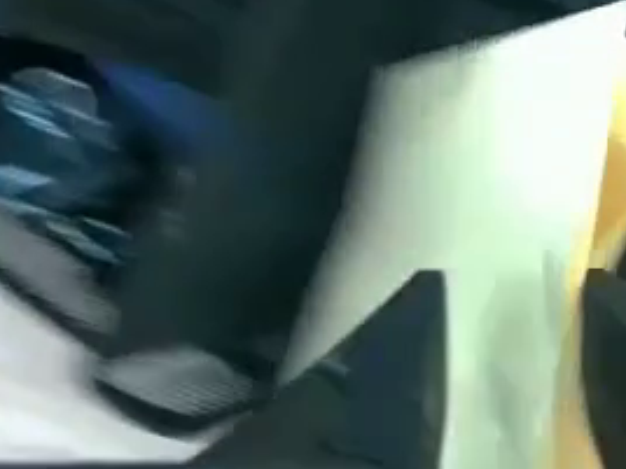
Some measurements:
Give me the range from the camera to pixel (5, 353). Roughly 21.9 cm from the viewpoint.
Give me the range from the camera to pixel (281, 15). Roughly 14.0 cm from the viewpoint.
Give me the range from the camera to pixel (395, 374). Roughly 7.4 cm from the viewpoint.
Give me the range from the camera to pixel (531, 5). Roughly 15.3 cm from the viewpoint.
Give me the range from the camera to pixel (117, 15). Roughly 14.1 cm from the viewpoint.
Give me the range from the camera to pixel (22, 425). Roughly 21.5 cm from the viewpoint.
